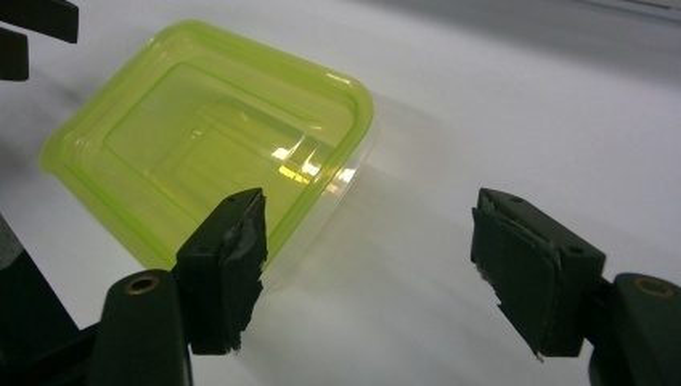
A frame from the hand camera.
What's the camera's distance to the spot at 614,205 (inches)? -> 5.9 in.
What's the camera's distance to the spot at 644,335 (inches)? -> 2.0 in.
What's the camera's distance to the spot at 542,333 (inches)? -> 2.7 in.
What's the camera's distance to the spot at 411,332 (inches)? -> 5.8 in.
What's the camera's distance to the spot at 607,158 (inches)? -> 6.3 in.
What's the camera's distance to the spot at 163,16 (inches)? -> 11.7 in.
